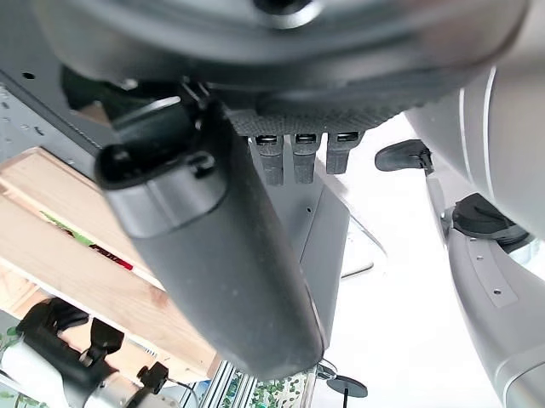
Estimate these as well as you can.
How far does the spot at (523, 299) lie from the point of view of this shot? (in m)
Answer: Roughly 0.252 m.
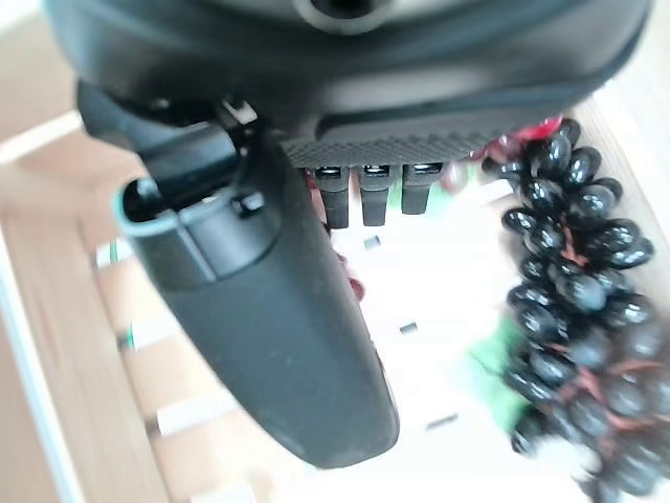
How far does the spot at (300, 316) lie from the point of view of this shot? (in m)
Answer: Roughly 0.071 m.
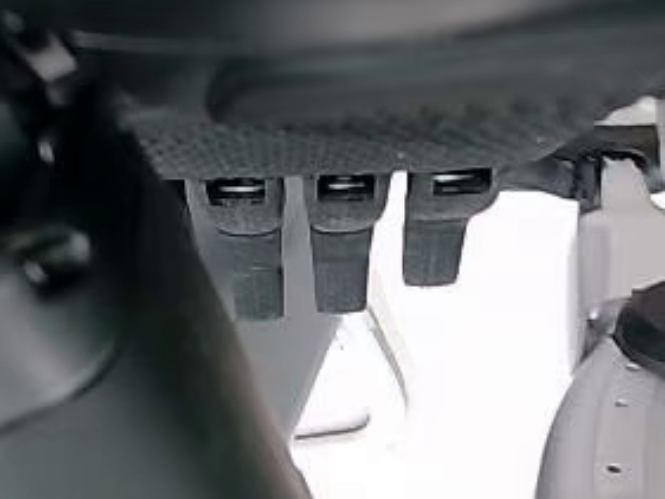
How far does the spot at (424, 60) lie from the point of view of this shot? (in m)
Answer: Roughly 0.065 m.
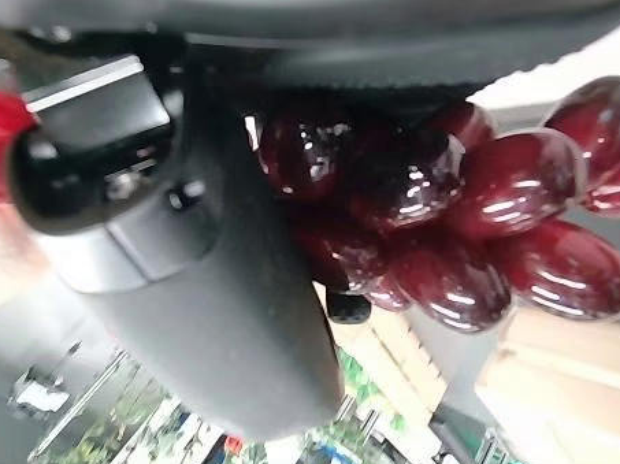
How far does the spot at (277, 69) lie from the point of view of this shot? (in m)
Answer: Roughly 0.065 m.
